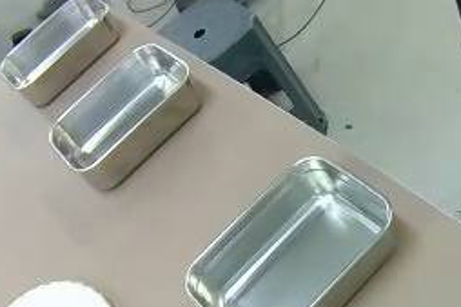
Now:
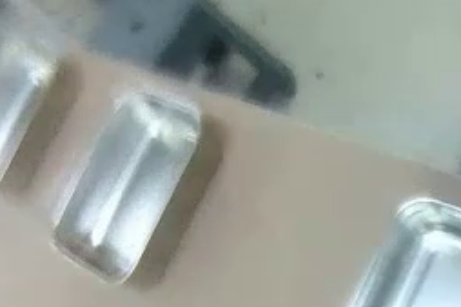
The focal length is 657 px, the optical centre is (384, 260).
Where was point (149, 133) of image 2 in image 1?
[154, 82]
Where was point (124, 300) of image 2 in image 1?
[87, 197]
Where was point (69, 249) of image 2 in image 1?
[62, 149]
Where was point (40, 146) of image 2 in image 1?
[71, 74]
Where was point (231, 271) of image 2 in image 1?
[170, 192]
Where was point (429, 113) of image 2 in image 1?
[432, 183]
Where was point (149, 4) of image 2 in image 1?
[215, 17]
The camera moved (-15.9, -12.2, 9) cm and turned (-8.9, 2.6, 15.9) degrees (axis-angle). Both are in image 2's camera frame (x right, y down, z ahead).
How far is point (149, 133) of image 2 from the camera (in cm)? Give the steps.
Match in image 1: (154, 82)
Lens distortion: too large to triangulate
Depth ≈ 66.9 cm
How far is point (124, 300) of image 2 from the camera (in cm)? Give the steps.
Match in image 1: (87, 197)
Lens distortion: too large to triangulate
Depth ≈ 63.0 cm
